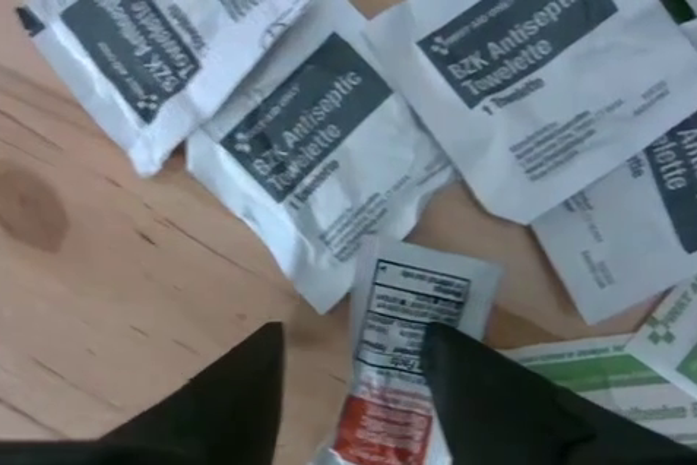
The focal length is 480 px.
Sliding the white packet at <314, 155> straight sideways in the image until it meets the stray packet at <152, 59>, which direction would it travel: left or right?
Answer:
Left.
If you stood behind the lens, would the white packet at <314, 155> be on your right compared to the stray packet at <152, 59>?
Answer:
Yes.
